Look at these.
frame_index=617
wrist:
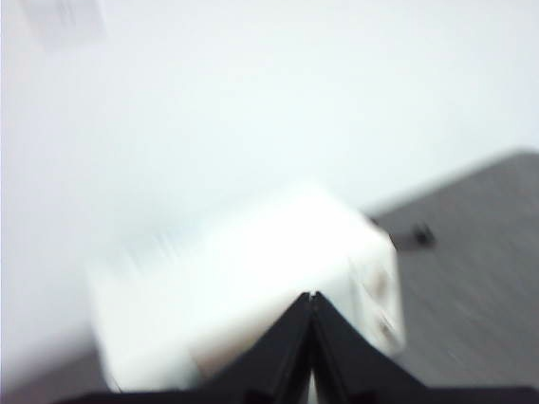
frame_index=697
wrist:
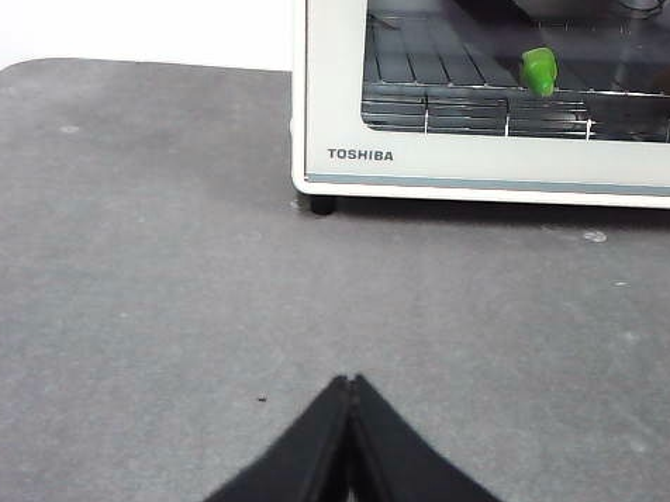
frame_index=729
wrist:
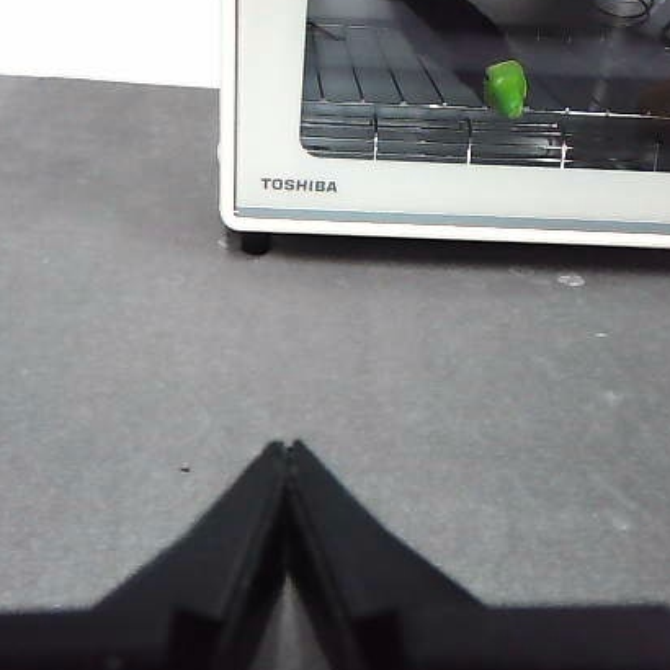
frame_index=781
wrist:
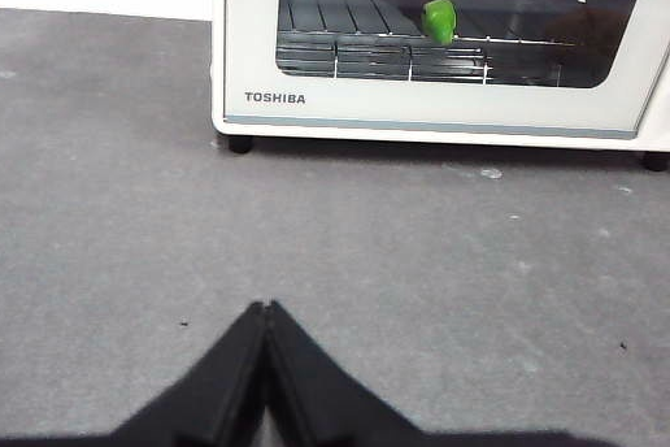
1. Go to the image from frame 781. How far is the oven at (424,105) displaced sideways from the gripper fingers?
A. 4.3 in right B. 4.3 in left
A. 4.3 in right
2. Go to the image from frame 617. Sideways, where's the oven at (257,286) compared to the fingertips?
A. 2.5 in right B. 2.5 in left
B. 2.5 in left
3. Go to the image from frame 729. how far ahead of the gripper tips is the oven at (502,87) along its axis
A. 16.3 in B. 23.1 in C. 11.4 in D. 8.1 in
C. 11.4 in
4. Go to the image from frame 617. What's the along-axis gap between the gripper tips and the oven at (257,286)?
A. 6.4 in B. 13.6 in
B. 13.6 in
